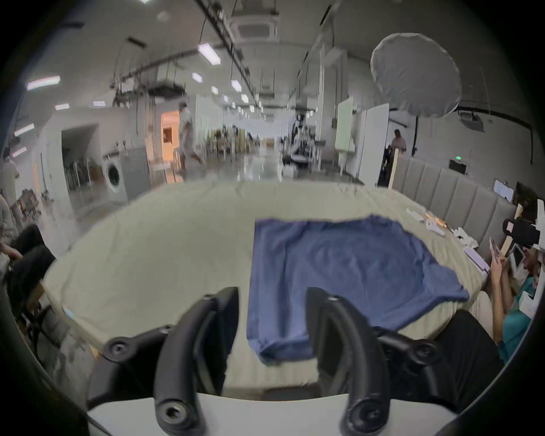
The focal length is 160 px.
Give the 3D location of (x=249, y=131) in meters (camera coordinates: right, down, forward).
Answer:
(-1.019, -3.891, 6.514)

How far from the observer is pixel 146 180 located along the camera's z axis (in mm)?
2053

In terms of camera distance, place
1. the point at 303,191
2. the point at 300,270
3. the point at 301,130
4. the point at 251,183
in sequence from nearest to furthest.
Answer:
the point at 300,270 → the point at 303,191 → the point at 251,183 → the point at 301,130

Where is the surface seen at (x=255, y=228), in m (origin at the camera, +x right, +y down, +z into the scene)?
(-0.055, 0.030, 0.506)

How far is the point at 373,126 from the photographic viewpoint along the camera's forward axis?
2.54m

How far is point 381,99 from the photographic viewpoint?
4.44 metres

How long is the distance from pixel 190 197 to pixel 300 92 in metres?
7.74

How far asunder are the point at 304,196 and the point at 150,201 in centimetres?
85.2

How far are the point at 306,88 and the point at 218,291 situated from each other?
27.083 ft

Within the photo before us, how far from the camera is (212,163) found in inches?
190.70

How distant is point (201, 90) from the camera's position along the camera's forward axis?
5.38 m

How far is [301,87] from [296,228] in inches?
315.62

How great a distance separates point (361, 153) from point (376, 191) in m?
2.85

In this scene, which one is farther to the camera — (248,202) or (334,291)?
(248,202)

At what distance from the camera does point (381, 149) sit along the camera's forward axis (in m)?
2.38

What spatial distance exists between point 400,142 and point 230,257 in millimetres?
5331

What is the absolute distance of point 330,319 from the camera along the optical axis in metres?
0.07

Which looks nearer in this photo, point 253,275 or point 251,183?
point 253,275

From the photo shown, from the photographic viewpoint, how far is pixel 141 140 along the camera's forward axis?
4.87 metres

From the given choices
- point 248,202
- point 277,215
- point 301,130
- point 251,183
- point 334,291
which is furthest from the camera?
point 301,130

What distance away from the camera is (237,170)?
3943mm

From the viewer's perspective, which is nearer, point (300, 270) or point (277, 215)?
point (300, 270)

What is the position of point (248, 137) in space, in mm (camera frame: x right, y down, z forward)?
(-1067, -3613, 6578)
